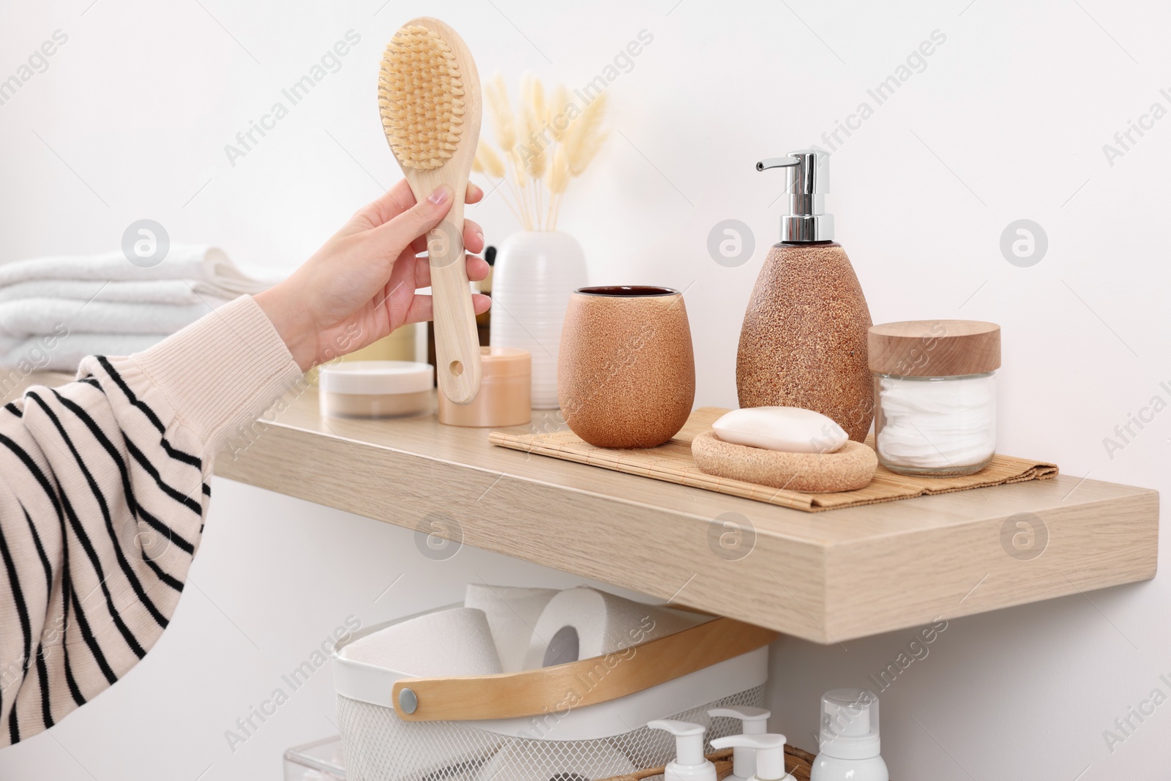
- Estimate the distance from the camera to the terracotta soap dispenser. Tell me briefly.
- Maybe 103.6 centimetres.
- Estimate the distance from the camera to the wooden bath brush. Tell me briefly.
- Maybe 111.6 centimetres.
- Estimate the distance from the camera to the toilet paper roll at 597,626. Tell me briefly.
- Maybe 111.8 centimetres.
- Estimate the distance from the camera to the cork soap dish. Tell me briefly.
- Maybe 95.1 centimetres.
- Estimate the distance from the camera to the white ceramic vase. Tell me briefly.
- Maybe 129.1 centimetres.
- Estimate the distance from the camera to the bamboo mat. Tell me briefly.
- Maybe 99.2 centimetres.
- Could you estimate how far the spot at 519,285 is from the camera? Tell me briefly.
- 129.1 centimetres.
